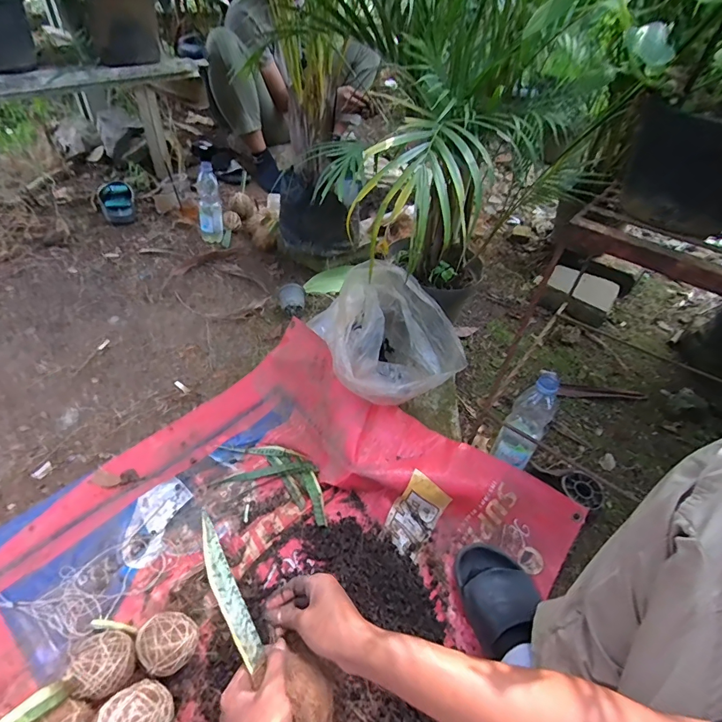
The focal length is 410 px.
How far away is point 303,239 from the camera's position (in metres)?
1.18

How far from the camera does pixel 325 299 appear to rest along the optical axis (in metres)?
1.14

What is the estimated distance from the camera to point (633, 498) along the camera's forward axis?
79.0 cm

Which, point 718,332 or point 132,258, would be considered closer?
point 718,332

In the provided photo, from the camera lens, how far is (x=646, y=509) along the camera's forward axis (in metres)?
0.40

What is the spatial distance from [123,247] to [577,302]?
1404 millimetres

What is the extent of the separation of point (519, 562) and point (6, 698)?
71.6 cm

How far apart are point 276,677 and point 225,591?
95 mm

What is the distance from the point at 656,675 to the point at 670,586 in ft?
0.24

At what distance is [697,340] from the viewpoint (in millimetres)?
1153

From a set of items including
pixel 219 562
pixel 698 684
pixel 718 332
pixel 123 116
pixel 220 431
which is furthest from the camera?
pixel 123 116

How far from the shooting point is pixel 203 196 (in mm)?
1264

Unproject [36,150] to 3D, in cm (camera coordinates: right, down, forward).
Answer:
(-123.7, -80.3, 154.6)

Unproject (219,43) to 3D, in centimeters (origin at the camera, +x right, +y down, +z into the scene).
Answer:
(-48.7, -109.6, 140.2)

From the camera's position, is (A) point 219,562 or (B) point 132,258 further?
(B) point 132,258

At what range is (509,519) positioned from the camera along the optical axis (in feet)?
2.29

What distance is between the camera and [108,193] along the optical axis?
1.41 meters

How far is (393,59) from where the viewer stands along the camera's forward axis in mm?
603

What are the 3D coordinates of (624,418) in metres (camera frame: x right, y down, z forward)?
(0.617, 0.134, 0.951)

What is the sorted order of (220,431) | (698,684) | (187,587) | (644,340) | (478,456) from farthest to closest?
(644,340), (220,431), (478,456), (187,587), (698,684)

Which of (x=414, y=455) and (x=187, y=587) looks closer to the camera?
(x=187, y=587)

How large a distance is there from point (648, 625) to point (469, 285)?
27.11 inches

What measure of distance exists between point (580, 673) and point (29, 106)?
7.378 ft
